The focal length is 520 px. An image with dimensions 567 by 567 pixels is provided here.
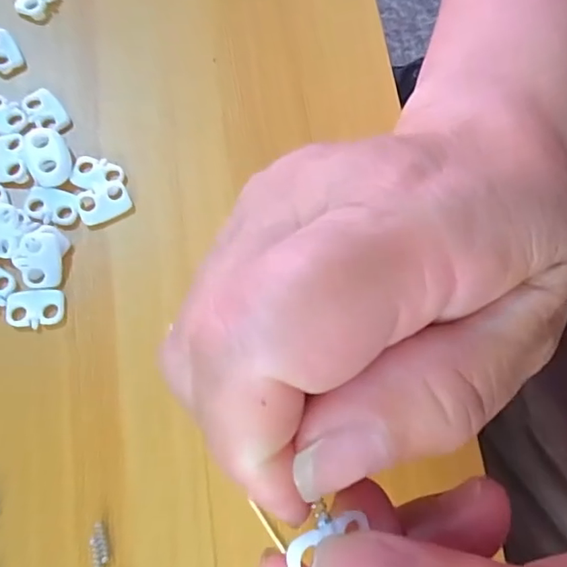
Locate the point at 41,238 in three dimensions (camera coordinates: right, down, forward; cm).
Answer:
(-8.2, -1.5, 17.7)

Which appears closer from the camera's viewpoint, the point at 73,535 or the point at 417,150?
the point at 417,150

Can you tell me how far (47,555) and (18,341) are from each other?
0.067 m

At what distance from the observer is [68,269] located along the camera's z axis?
0.181 metres

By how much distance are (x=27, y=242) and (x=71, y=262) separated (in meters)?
0.015

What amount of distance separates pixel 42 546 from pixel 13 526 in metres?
0.011

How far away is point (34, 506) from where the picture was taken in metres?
0.159

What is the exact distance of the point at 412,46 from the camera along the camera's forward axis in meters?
0.882

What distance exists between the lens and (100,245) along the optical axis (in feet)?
0.611

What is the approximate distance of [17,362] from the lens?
17.1 centimetres

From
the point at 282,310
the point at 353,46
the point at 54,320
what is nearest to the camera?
the point at 282,310

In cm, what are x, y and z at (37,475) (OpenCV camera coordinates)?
(-7.7, 6.0, 16.2)

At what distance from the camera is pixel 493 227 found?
90 mm

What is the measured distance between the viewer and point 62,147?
19.0 centimetres

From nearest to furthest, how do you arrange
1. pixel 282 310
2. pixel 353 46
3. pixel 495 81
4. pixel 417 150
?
pixel 282 310 → pixel 417 150 → pixel 495 81 → pixel 353 46

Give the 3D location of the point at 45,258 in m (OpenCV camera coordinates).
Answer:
(-0.081, -0.009, 0.177)

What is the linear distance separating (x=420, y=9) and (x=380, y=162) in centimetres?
96.5

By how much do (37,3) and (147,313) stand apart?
5.28 inches

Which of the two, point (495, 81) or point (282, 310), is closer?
point (282, 310)

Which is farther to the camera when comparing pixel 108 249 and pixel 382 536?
pixel 108 249

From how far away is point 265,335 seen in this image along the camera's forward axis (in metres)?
0.076

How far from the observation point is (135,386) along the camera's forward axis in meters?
0.174
